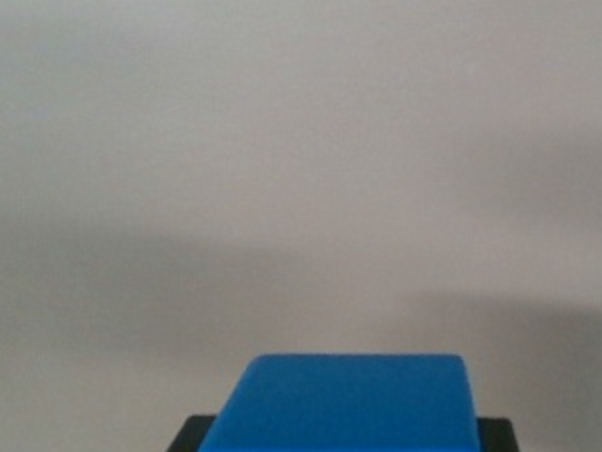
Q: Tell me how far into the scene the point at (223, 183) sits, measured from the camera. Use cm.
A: 30.1cm
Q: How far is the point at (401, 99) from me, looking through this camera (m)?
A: 0.275m
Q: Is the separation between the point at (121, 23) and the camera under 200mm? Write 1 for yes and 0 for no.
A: 0
